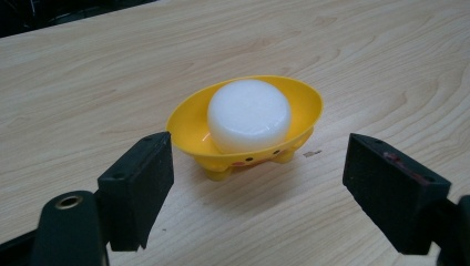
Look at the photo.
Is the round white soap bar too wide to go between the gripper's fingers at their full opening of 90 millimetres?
Nope
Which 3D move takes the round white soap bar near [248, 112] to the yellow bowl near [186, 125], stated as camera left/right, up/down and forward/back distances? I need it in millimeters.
50 millimetres left; 9 millimetres down; 24 millimetres forward
